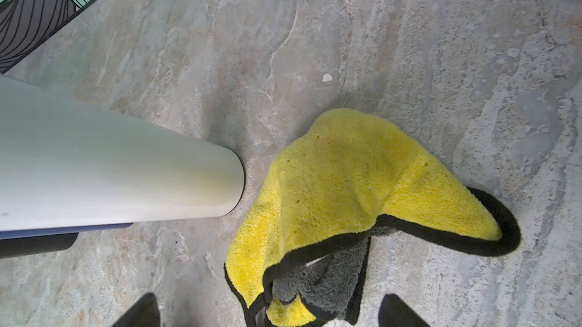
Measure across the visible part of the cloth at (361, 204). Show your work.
True size ≈ 16.8 cm
Edges: (225, 262), (447, 169)
Apparent size = √((447 - 225)² + (262 - 169)²) = 241 px
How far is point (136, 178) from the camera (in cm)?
14.7
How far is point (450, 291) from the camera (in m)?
0.171
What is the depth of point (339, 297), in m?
0.151
